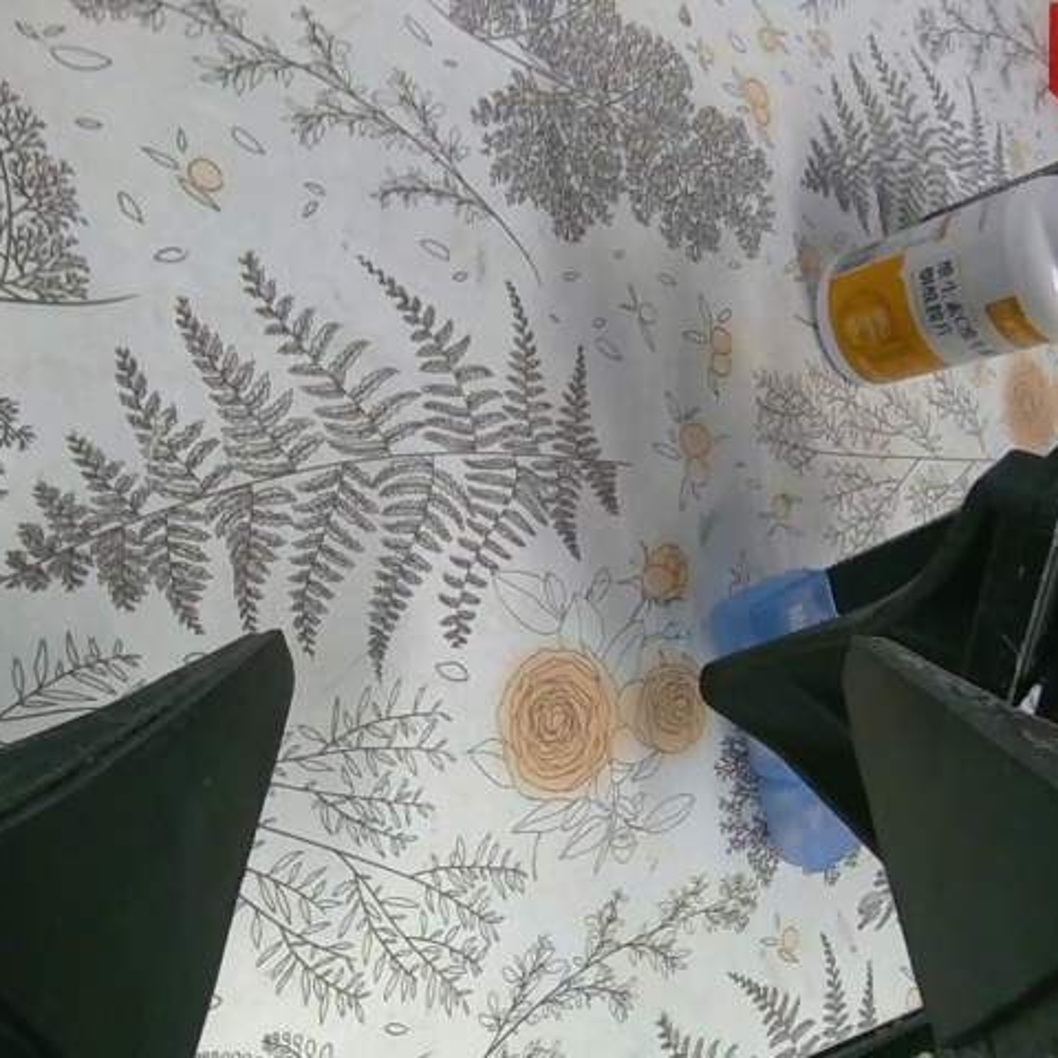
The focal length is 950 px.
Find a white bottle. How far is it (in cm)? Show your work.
Pixel: (1003, 276)
Opposite edges: (953, 212), (1009, 351)
Size in pixels = sqrt((1009 - 953)^2 + (351 - 212)^2) = 150 px
True size ≈ 4.7 cm
Distance from the camera = focal length * true size / size in pixels = 950 * 4.7 / 150 = 29.8 cm
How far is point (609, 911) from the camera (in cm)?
26.1
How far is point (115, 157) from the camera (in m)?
0.201
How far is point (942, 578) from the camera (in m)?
0.190
